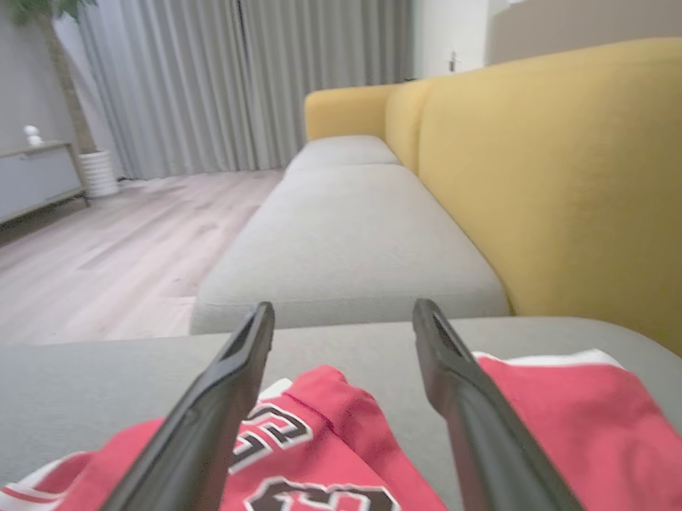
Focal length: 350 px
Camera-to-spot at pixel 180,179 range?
3.38m
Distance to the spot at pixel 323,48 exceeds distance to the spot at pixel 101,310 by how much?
1.94m
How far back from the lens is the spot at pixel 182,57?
3.23m
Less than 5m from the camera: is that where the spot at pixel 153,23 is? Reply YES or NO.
YES
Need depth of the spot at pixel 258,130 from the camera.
3.45m
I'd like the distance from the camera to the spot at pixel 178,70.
3.26m
